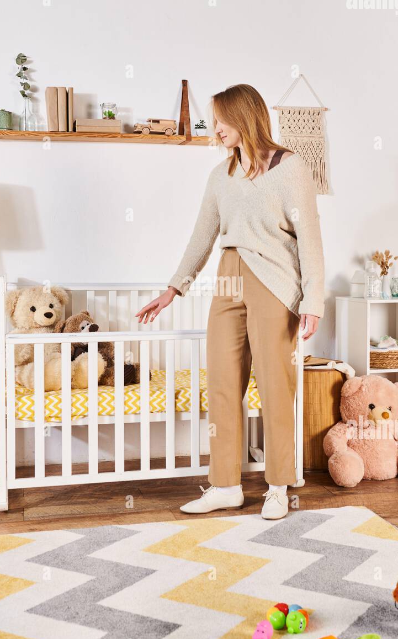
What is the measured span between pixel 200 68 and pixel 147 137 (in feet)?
1.32

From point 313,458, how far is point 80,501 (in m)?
0.91

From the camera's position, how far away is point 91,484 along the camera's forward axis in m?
2.56

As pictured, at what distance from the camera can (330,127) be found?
10.1 feet

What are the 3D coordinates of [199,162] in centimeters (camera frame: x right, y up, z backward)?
(0, 66, -294)

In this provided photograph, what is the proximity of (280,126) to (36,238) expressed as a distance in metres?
1.14

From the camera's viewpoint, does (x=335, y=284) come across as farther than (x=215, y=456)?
Yes

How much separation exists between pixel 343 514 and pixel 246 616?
0.74 meters

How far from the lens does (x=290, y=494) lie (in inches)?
93.3

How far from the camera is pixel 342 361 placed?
3.04m

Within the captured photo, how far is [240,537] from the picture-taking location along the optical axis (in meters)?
1.92

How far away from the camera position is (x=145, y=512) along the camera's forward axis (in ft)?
7.16

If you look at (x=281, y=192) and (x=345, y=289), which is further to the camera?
(x=345, y=289)

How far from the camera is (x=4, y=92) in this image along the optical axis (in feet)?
8.91

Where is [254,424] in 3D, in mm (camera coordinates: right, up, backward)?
(221, -416, -2795)

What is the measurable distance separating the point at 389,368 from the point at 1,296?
1.62m

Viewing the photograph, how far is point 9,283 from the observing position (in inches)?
108

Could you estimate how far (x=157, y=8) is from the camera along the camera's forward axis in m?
2.84

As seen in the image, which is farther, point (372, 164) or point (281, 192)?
point (372, 164)

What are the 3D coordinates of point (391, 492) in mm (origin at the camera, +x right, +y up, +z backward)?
(651, -586, -2384)

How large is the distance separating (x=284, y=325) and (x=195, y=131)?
3.90 ft
